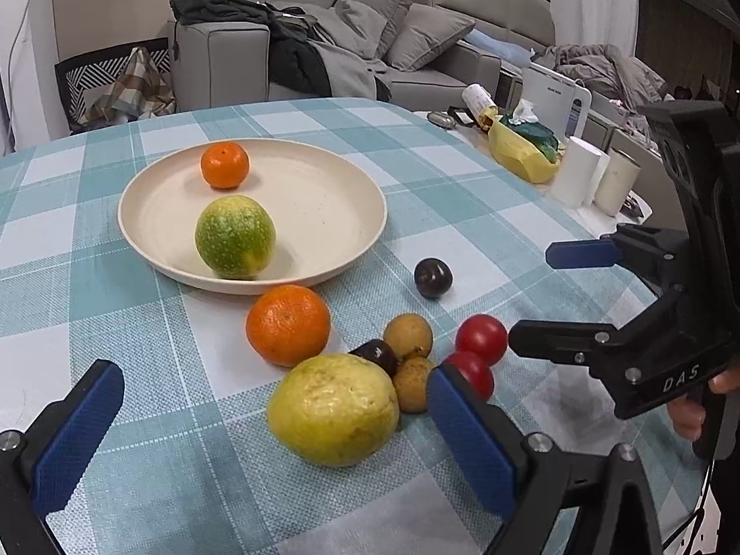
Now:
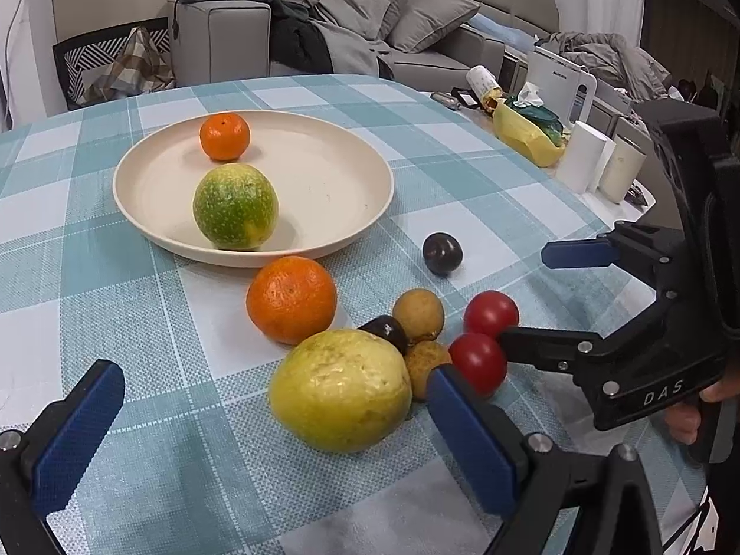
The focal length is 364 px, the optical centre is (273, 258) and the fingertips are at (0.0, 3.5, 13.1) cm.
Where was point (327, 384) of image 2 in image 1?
[318, 404]
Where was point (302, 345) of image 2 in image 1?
[297, 368]
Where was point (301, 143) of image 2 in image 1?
[298, 170]
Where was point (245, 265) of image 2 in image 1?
[244, 293]
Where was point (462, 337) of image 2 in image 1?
[451, 356]
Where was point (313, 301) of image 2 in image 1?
[307, 327]
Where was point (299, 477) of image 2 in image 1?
[295, 489]
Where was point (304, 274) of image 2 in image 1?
[299, 302]
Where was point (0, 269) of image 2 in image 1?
[10, 293]
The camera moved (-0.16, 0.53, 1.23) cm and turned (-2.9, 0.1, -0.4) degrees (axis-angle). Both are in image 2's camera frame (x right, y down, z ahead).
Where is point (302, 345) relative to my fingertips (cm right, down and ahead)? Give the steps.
Match in image 1: (297, 368)
Lens distortion: small
With the camera's turn undone = (297, 368) rotated by (2.9, -0.1, 0.4) degrees = (295, 348)
Disparity in x = 295 - 302 = -7 px, too small to triangulate
Depth by eye ≈ 12.9 cm
Right of the camera = (x - centre x) * depth / focal length = (302 - 273) * 12.9 / 364 = 1.0 cm
Down from the camera = (y - centre y) * depth / focal length = (345 - 258) * 12.9 / 364 = 3.1 cm
From the fingertips = (right, down, depth) - fingertips = (1.0, 3.1, 12.9) - (0.0, 3.5, 13.1) = (1.0, -0.4, -0.2) cm
Would the fingertips close on that exact spot? yes
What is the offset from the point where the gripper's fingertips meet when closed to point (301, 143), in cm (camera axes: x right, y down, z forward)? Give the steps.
Match in image 1: (298, 170)
Lens distortion: small
With the camera's turn undone = (298, 170) rotated by (2.9, -0.1, 0.4) degrees = (298, 150)
Disparity in y = 150 - 143 = 7 px, too small to triangulate
Depth by eye ≈ 31.3 cm
Right of the camera ≈ 2.4 cm
Down from the camera ≈ -10.3 cm
From the fingertips = (right, down, depth) - fingertips = (2.4, -10.3, 31.3) - (0.0, 3.5, 13.1) = (2.4, -13.8, 18.2) cm
Would the fingertips close on that exact spot? no
